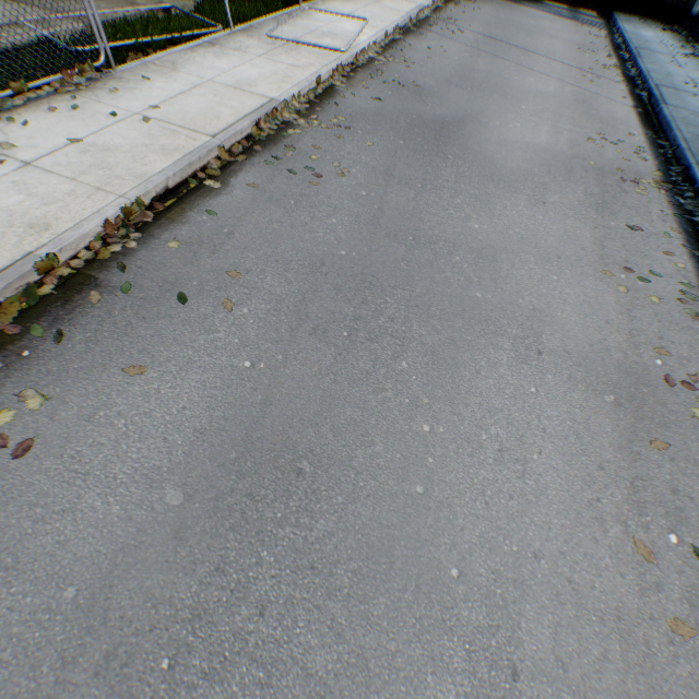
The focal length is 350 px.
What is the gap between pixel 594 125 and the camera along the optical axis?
26.5ft

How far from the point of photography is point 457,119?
7316mm

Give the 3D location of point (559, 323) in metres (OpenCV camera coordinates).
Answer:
(2.41, -0.29, 4.01)

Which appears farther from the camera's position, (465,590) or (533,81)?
(533,81)

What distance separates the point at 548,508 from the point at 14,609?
3612mm

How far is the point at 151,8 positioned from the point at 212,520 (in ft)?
40.0

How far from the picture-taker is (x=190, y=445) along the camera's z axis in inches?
107

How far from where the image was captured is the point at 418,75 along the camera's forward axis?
28.7 feet

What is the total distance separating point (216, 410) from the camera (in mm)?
2920

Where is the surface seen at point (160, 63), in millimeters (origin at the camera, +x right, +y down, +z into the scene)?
(-3647, -5497, 6727)

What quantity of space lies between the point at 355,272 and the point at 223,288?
4.91 ft

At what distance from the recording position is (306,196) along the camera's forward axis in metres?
4.97

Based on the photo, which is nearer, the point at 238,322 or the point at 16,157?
the point at 238,322

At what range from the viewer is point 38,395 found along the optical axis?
9.24 feet

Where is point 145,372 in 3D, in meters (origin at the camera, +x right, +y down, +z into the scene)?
(-1.78, 0.20, 3.05)

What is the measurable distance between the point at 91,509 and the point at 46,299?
7.22ft

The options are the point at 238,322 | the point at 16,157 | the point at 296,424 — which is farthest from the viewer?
the point at 16,157

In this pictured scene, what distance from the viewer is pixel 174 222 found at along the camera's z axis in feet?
14.1

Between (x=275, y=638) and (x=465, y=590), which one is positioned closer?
(x=275, y=638)

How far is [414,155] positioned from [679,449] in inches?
218

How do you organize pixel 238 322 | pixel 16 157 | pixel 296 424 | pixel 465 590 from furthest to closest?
pixel 16 157 > pixel 238 322 > pixel 296 424 > pixel 465 590

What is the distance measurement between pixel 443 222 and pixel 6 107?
6368 mm

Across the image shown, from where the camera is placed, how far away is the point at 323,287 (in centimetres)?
392
